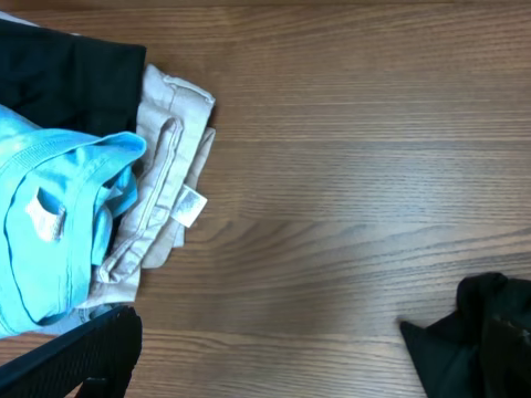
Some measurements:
[request] A puck slides from the light blue tee horizontally toward the right border of the image. Will it go over the image's central vertical line?
Options: no | yes
[reply] yes
[request] Does the light blue tee lie within pixel columns width / 2 to width?
Options: no | yes
[reply] no
